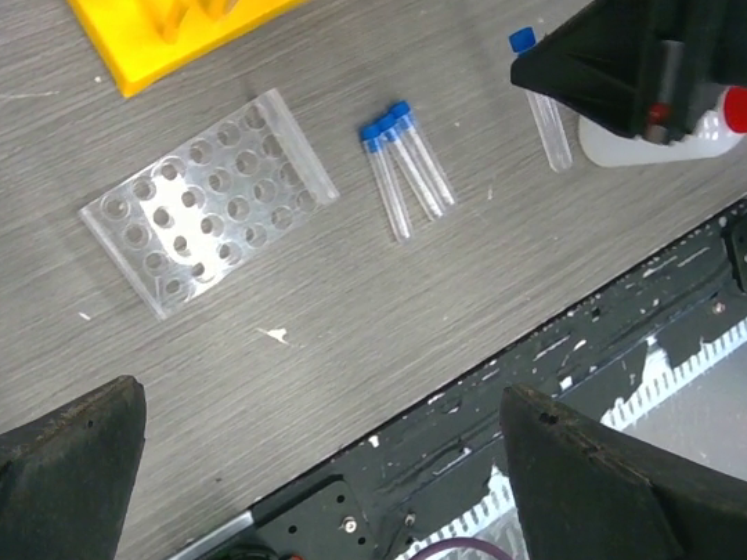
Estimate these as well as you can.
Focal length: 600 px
Should the yellow rack near <157, 22> go left or right if it is to be horizontally centred in this photo? Right.
Would advancing the gripper 40 cm along its pointing direction leave the fingertips short of the point level with the yellow rack near <157, 22>? No.
